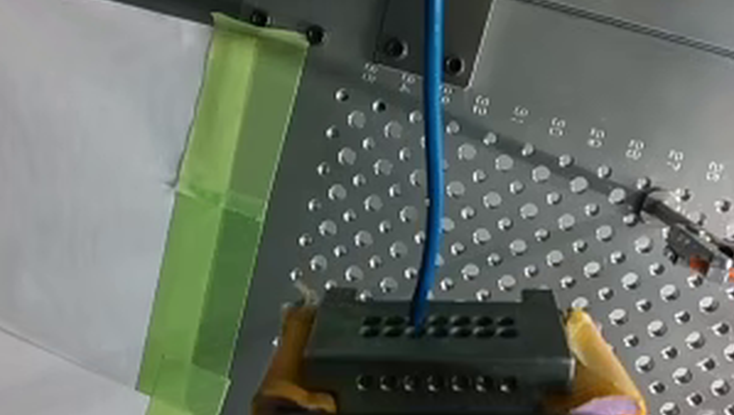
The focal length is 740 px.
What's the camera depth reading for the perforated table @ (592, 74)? 36.2 centimeters.
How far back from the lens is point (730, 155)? 35.4 centimeters.
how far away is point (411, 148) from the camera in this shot 38.5 centimeters.
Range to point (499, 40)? 36.8 centimeters.
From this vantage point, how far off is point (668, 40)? 35.3 centimeters.
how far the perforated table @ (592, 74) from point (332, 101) 13.3 centimeters.
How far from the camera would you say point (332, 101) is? 38.9 centimeters.
